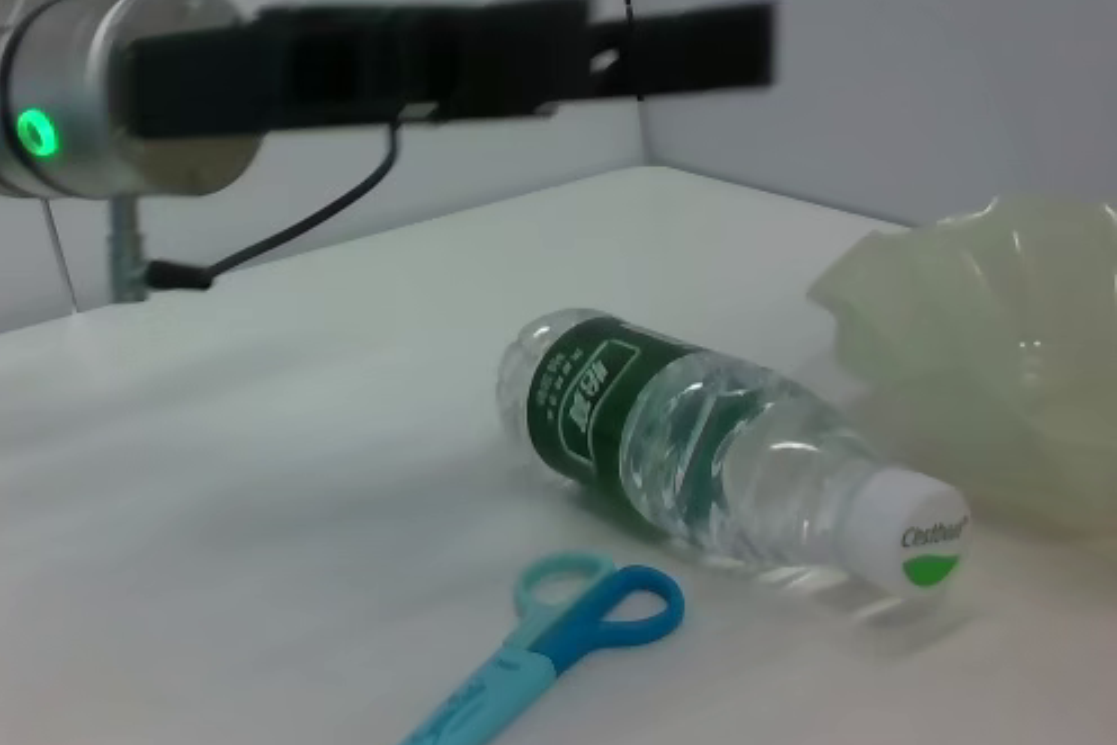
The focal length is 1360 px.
In standard pixel coordinates, does the scissors have a smaller x-coordinate than the bottle seen at (724,451)? -> yes
If someone behind the camera can't find the scissors, should I say check to the left or right of the bottle seen at (724,451)? -> left
Taking the top-left corner as the origin, which would have the minimum y pixel coordinate, the scissors or the bottle seen at (724,451)? -> the bottle
